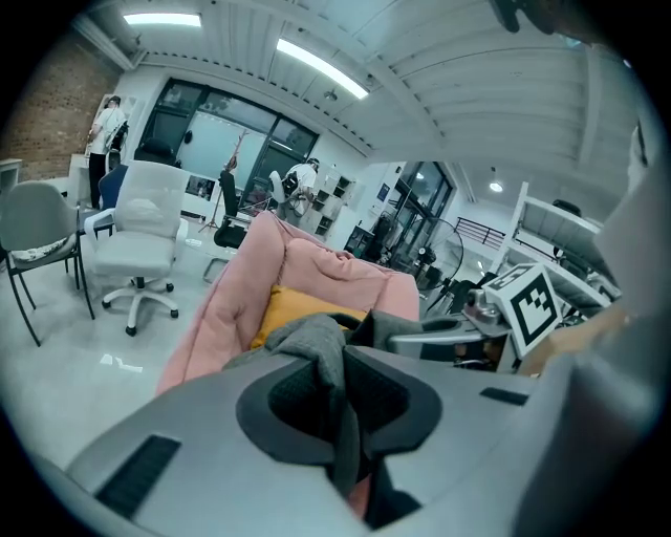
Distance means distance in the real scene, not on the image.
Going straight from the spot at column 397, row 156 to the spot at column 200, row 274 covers 3.86 m.
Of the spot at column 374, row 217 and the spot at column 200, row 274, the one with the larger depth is the spot at column 374, row 217.
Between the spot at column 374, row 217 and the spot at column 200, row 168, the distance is 4.38 m.
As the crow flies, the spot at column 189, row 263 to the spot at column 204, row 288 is 0.49 m.
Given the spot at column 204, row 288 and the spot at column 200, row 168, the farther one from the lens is the spot at column 200, row 168.
